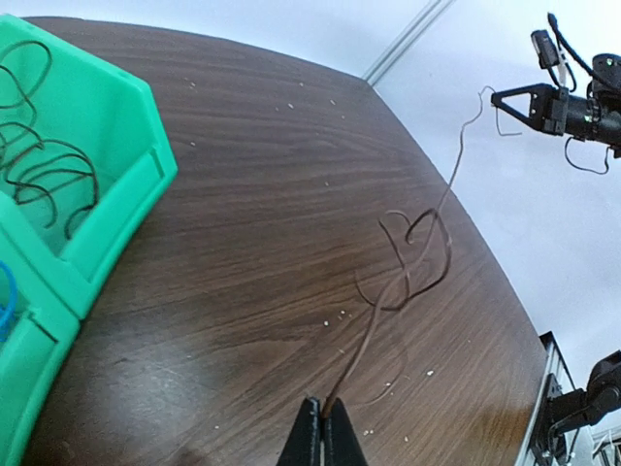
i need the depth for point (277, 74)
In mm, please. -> Maybe 439mm.
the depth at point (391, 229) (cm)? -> 38.0cm from the camera.
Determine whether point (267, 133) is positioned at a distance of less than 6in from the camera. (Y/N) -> N
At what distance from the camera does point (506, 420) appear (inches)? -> Point (506, 420) sits about 12.5in away.
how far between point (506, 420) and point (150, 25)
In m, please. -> Close to 0.707m.
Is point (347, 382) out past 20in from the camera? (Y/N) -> N
